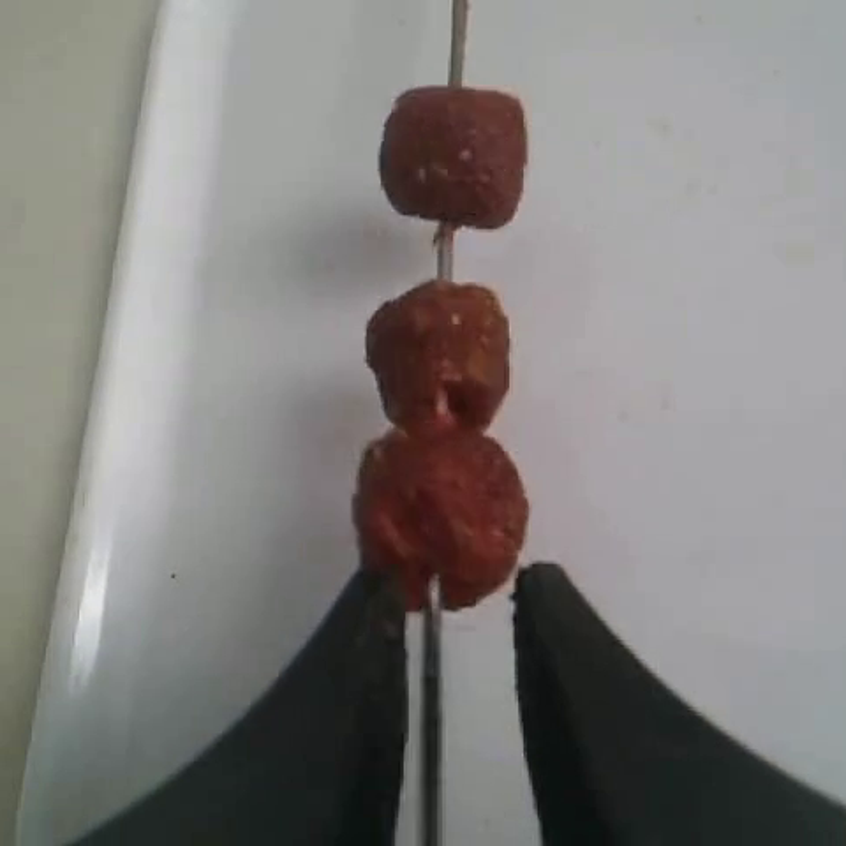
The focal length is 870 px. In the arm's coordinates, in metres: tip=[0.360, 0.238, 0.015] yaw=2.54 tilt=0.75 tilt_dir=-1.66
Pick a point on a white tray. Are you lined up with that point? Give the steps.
White tray: pixel (751, 265)
Spot straight below the gripper: (456, 632)
Gap right in the picture: about 0.040 m
Gap up in the picture: about 0.064 m
Picture right, in the arm's axes = (cos(yaw), sin(yaw)) = (cos(2.54), sin(2.54)) = (-0.824, 0.566)
Picture up, in the arm's axes = (-sin(yaw), cos(yaw)) = (-0.566, -0.824)
Move = gap right * picture right + gap up * picture up = 0.040 * (-0.824, 0.566) + 0.064 * (-0.566, -0.824) = (-0.069, -0.030) m
Target = tip + move = (0.360, 0.238) + (-0.069, -0.030) = (0.291, 0.208) m
Length of the move = sqrt((-0.069)^2 + (-0.030)^2) = 0.075 m
Lined up (within 0.02 m)? 0.075 >= 0.02, so no
